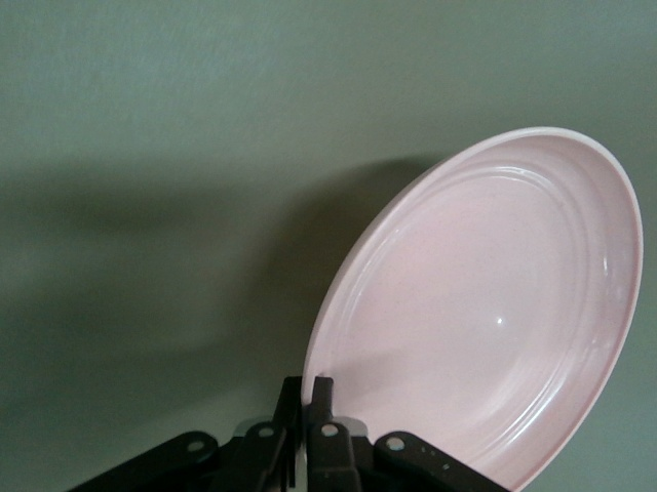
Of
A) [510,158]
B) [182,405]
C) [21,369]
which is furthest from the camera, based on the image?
[182,405]

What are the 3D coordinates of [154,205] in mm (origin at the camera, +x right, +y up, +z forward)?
(-77, 20, 172)

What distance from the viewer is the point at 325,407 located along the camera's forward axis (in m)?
0.135

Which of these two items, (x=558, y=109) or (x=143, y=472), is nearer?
(x=143, y=472)

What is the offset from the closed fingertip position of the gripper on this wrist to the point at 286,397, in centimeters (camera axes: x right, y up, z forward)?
(-0.6, 1.0, -2.2)

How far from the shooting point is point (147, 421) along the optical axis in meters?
0.198

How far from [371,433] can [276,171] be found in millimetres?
125

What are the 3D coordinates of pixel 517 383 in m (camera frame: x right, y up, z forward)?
(0.091, -0.066, 0.194)

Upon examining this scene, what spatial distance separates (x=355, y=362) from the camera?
6.13 inches

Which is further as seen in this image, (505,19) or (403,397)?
(505,19)

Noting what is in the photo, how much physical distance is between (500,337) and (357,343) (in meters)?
0.074

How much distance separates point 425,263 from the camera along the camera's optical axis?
15.5 cm

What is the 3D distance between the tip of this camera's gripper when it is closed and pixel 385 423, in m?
0.037

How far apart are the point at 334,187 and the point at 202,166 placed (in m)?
0.065

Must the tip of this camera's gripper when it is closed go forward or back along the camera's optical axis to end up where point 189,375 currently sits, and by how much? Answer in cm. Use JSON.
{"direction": "forward", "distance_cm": 3.6}

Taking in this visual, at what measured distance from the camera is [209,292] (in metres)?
0.192

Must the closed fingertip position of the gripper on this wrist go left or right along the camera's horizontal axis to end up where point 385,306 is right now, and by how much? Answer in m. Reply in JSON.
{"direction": "right", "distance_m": 0.031}

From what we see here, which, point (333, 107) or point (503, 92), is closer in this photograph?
point (333, 107)

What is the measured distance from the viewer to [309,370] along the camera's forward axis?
0.143 metres

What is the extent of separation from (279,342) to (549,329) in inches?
5.34

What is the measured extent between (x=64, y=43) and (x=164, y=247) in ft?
0.279

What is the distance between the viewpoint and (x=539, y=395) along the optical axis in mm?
197

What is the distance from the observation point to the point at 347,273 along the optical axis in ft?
0.439

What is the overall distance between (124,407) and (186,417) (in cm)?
3.1

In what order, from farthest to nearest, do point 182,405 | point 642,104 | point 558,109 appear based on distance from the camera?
1. point 642,104
2. point 558,109
3. point 182,405

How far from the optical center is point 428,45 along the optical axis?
0.203 meters

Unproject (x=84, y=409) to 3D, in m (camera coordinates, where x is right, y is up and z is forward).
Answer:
(-0.116, -0.075, 0.184)
